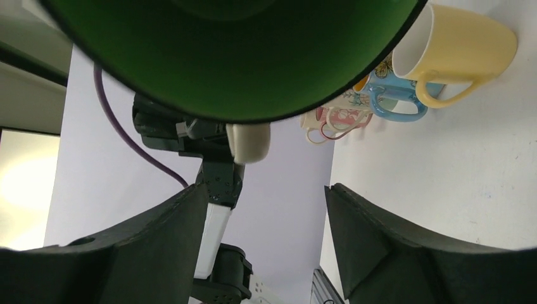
**Would taping a card over the right half of the image leave the blue mug at [383, 85] mostly uncovered?**
No.

**Were the blue mug at [383, 85] exchanged with an item placed at the very middle of the picture, in which direction, right or left, would the item be carried?**
Right.

**Scanning the gripper left-to-right across the camera view, does it line up with the yellow mug at [455, 49] before or after crossing where it is now?**
After.

